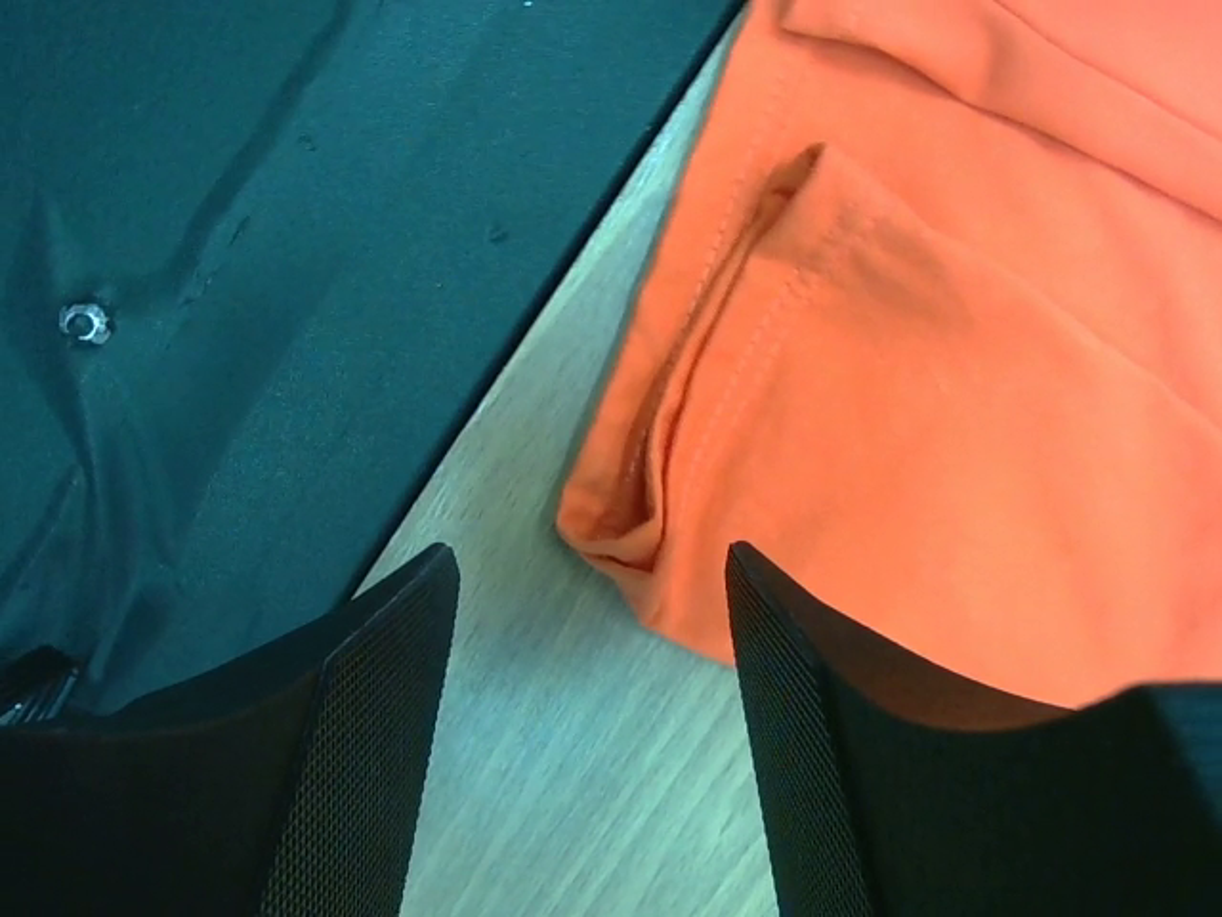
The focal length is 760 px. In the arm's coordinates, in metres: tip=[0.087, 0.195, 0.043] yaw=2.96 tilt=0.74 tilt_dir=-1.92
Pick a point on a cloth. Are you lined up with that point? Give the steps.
Cloth: pixel (919, 367)
Where the gripper would land, going straight down: (577, 534)
Offset right in the picture ~ 0.083 m
Offset up in the picture ~ 0.036 m
Picture right, in the arm's axes = (cos(yaw), sin(yaw)) = (cos(2.96), sin(2.96)) = (-0.984, 0.181)
Picture up, in the arm's axes = (-sin(yaw), cos(yaw)) = (-0.181, -0.984)
Move = offset right * picture right + offset up * picture up = 0.083 * (-0.984, 0.181) + 0.036 * (-0.181, -0.984) = (-0.088, -0.020) m
Goal = tip + move = (0.087, 0.195) + (-0.088, -0.020) = (-0.001, 0.175) m
Distance to move = sqrt((-0.088)**2 + (-0.020)**2) = 0.090 m
Lined up (within 0.02 m)? 0.090 >= 0.02, so no
